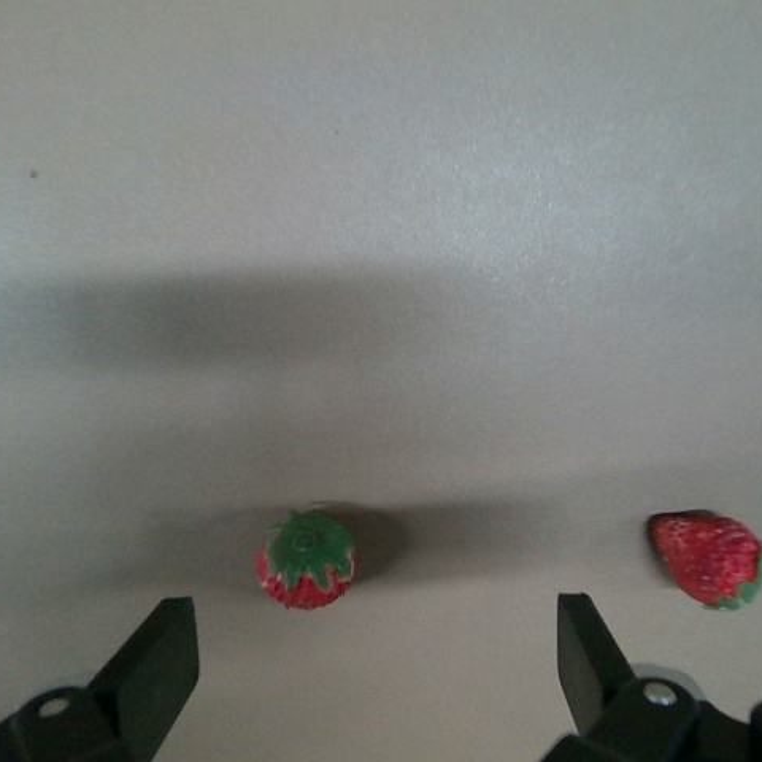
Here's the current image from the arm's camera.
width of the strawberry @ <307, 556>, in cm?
3.1 cm.
